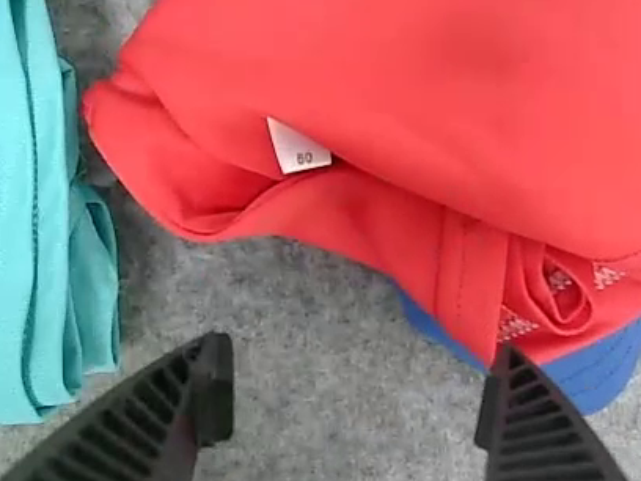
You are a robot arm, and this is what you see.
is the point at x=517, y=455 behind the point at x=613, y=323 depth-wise no
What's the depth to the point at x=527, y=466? 9.5 cm
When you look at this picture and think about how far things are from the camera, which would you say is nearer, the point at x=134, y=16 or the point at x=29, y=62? the point at x=29, y=62
